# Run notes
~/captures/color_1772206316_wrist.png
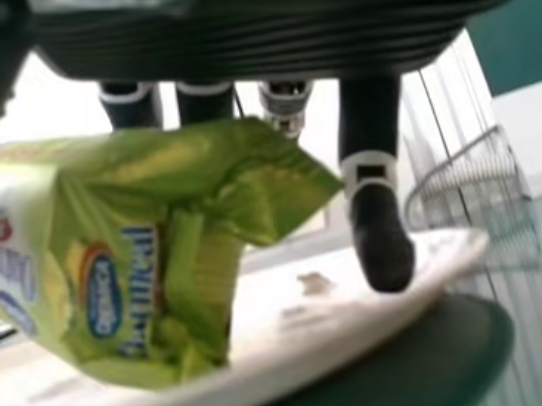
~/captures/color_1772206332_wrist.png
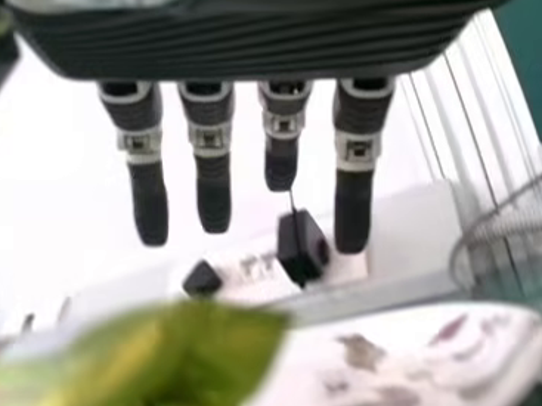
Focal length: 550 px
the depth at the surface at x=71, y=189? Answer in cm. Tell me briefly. Depth: 72.6 cm.
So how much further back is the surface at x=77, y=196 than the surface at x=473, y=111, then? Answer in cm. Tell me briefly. About 18.0 cm.
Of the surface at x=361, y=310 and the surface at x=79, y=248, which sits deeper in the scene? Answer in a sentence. That's the surface at x=79, y=248.
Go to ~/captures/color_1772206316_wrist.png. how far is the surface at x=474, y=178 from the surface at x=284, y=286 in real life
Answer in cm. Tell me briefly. Estimated: 26.6 cm.
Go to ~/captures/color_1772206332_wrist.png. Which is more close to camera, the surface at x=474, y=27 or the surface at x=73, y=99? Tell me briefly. Going with the surface at x=474, y=27.
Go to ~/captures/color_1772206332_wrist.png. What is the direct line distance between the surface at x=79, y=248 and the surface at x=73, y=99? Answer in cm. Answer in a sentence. That's roughly 20.7 cm.
